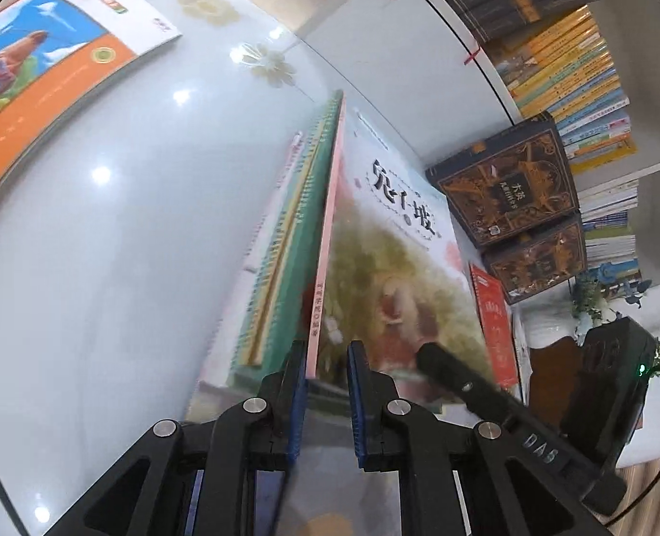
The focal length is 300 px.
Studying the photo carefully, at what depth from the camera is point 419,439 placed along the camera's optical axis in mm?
63

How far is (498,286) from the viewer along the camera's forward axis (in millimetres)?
543

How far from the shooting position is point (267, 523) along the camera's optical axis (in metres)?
0.123

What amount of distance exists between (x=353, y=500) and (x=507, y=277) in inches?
21.41

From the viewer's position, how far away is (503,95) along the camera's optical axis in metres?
0.318

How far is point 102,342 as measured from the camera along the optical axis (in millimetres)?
112

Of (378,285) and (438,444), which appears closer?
(438,444)

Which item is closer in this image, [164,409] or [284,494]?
[164,409]

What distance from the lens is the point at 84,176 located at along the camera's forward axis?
4.84 inches

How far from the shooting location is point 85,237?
119mm

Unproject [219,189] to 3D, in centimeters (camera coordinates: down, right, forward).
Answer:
(-5.3, -7.5, 18.5)

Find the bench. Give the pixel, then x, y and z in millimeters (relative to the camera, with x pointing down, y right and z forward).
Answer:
(104, 222), at (-26, -125, 128)

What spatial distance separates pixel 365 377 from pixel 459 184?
1.397ft

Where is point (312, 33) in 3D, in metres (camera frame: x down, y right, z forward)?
(-0.321, -0.024, 0.311)

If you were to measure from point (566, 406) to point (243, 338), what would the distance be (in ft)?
2.969

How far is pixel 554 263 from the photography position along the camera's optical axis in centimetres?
50.1

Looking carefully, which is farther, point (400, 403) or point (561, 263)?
point (561, 263)

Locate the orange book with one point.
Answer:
(27, 92)

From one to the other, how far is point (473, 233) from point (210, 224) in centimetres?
47.3
